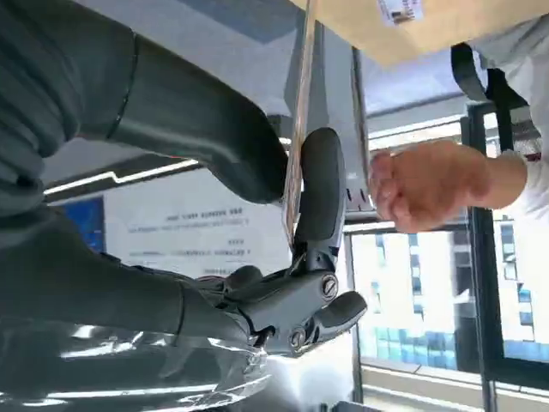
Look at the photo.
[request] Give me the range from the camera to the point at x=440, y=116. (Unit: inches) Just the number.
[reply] 143.4
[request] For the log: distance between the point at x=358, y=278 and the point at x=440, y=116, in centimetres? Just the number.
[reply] 203.7
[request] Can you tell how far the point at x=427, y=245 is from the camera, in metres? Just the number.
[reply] 3.947
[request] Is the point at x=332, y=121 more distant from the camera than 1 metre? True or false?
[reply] true
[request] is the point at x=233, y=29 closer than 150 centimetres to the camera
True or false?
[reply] false
